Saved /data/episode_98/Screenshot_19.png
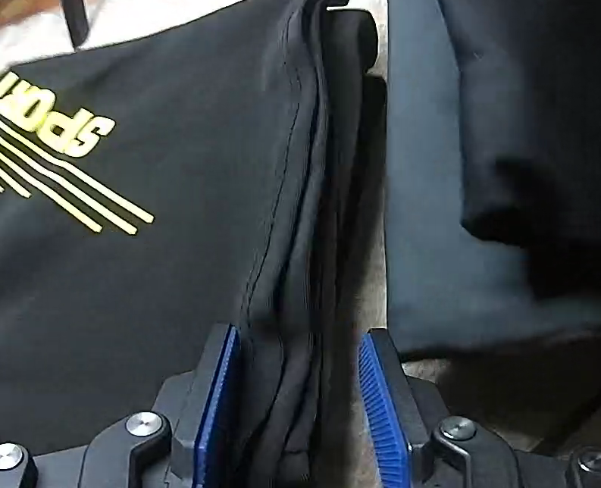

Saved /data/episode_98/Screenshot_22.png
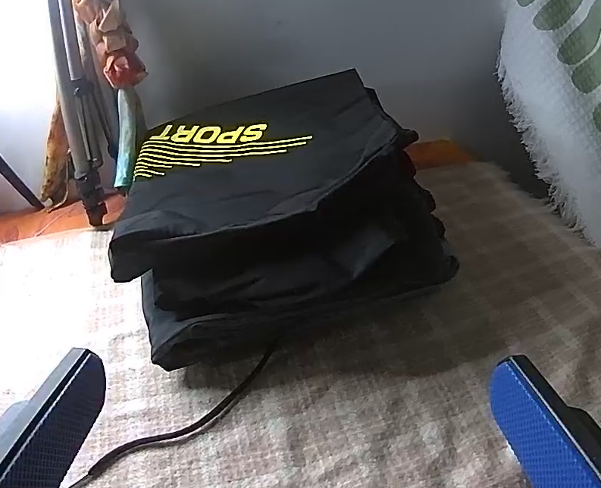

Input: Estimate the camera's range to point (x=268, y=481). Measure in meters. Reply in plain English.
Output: 0.234 m, roughly.
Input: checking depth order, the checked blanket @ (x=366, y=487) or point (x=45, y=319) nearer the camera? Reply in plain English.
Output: The checked blanket @ (x=366, y=487) is nearer the lens.
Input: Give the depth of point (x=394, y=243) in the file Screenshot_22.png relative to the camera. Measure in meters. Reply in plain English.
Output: Maybe 0.325 m.
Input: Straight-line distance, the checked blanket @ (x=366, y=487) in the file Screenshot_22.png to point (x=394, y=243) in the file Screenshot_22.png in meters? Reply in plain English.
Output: Somewhere around 0.166 m.
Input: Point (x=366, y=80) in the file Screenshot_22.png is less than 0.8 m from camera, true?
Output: yes
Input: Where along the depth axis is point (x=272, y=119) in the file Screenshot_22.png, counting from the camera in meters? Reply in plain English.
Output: It's roughly 0.428 m from the lens.
